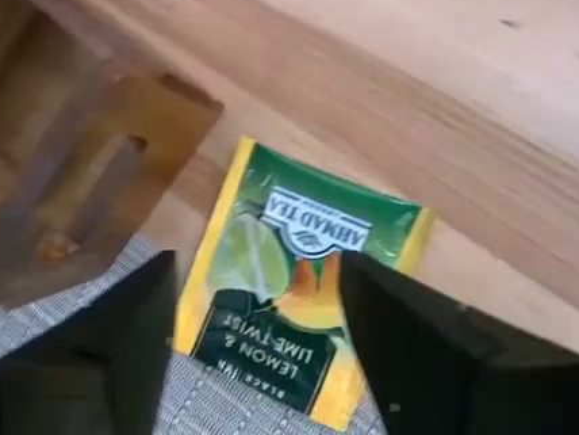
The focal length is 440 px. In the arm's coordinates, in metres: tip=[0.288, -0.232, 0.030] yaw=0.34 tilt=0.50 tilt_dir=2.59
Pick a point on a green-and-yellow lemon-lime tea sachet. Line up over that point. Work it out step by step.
Green-and-yellow lemon-lime tea sachet: pixel (295, 282)
Spot straight below the gripper: (295, 249)
Error right in the picture ≈ 0.000 m
Error up in the picture ≈ -0.011 m
Picture right, in the arm's axes = (cos(yaw), sin(yaw)) = (cos(0.34), sin(0.34)) = (0.943, 0.333)
Picture up, in the arm's axes = (-sin(yaw), cos(yaw)) = (-0.333, 0.943)
Move = error right * picture right + error up * picture up = 0.000 * (0.943, 0.333) + (-0.011) * (-0.333, 0.943) = (0.004, -0.010) m
New position = tip + move = (0.288, -0.232) + (0.004, -0.010) = (0.292, -0.242) m
Length of the move = sqrt(0.004^2 + (-0.010)^2) = 0.011 m
Lined up before the move (within 0.02 m)? 0.011 < 0.02, so yes
